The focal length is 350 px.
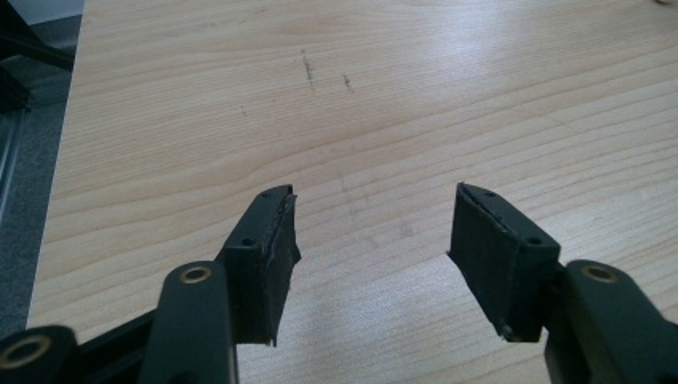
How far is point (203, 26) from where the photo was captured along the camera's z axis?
0.805ft

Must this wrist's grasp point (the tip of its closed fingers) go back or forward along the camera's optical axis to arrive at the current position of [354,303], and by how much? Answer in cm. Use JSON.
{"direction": "forward", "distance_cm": 2.8}

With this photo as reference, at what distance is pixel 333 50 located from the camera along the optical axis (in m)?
0.22

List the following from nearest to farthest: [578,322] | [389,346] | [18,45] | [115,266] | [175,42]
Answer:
[578,322] → [389,346] → [115,266] → [175,42] → [18,45]

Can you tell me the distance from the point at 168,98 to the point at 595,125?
0.791ft

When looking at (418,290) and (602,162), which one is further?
(602,162)

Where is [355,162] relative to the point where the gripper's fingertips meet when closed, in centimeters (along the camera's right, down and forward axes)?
(-0.1, -2.3, 6.4)

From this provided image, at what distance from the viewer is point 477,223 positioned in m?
0.09

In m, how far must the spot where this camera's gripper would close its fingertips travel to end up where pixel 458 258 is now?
0.03

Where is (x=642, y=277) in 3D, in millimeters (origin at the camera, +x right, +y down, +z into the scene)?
(123, 35, 140)

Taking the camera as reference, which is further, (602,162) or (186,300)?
(602,162)

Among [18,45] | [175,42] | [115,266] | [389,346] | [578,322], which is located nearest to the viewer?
[578,322]

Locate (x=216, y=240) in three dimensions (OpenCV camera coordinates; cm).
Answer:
(-5.7, 2.2, 16.0)

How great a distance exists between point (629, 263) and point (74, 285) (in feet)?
0.78

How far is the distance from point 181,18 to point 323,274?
0.22 m

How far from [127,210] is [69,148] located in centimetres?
6.2

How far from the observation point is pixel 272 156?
0.18m

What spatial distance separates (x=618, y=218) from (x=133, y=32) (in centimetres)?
31.3

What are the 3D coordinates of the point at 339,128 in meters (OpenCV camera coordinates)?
(0.000, -0.035, 0.190)

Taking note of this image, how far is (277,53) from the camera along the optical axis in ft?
0.74

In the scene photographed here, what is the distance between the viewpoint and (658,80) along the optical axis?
194 millimetres

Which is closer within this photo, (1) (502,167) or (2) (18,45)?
(1) (502,167)

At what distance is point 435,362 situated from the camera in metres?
0.13

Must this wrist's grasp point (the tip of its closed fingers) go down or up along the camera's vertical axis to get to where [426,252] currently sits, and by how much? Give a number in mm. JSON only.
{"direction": "down", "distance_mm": 19}

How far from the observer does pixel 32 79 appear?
116.6cm

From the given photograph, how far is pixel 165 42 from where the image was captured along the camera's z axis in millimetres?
239

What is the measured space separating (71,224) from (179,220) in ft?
0.18
